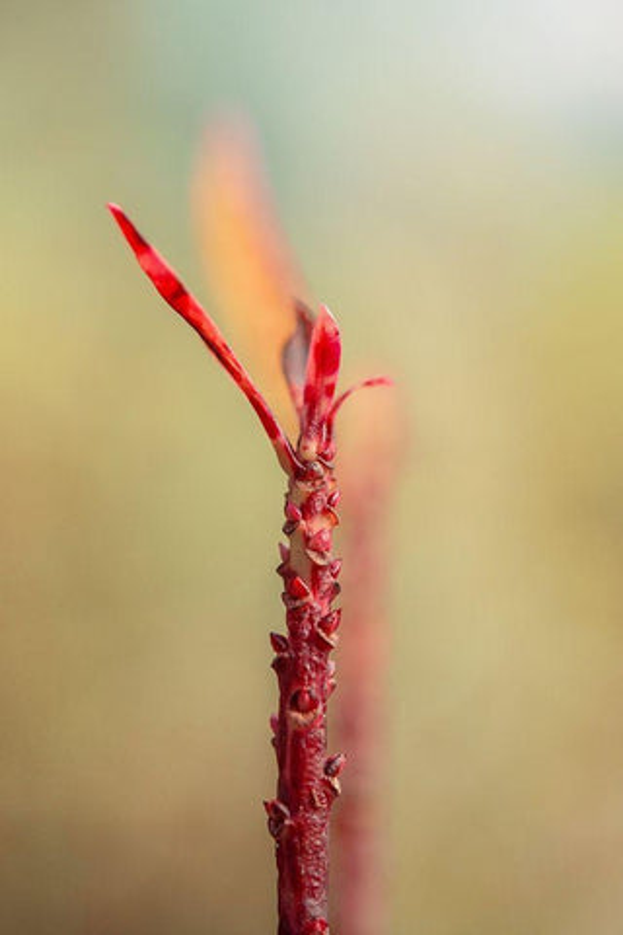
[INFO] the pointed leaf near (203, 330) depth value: 90 millimetres
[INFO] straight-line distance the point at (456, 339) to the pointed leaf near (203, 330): 35 millimetres
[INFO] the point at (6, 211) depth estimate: 119 millimetres
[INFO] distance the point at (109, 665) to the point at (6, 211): 38 millimetres
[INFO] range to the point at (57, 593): 117 millimetres
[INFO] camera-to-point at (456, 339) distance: 120 millimetres
